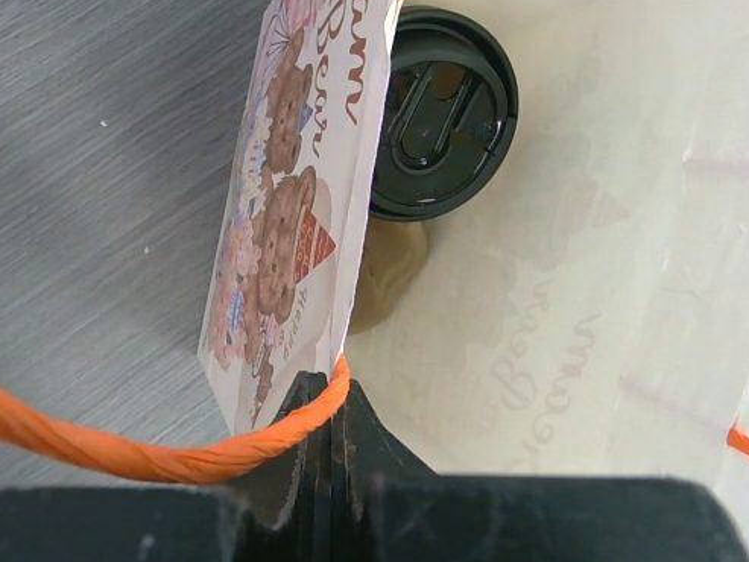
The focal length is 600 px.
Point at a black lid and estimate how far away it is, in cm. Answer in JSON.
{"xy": [450, 105], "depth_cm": 24.5}
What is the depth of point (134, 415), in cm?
36.5
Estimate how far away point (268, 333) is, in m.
0.182
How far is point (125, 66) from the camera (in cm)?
32.7
